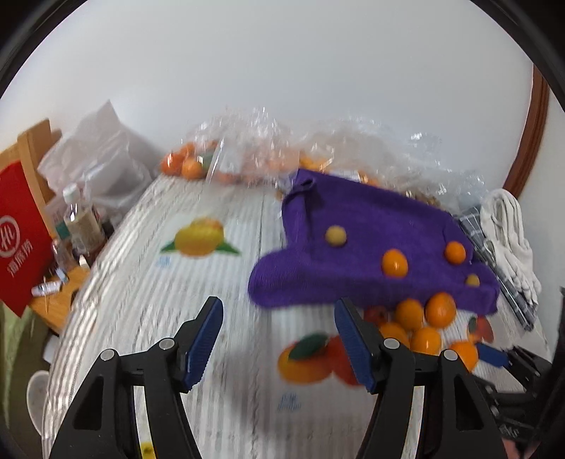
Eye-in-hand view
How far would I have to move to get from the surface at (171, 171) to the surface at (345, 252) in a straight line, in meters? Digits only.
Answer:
0.288
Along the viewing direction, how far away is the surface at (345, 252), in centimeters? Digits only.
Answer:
24.8
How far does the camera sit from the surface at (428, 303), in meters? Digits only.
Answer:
0.194
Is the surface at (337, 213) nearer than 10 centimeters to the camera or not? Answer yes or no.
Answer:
No
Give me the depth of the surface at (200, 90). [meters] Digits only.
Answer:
0.329
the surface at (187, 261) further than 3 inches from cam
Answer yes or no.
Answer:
Yes
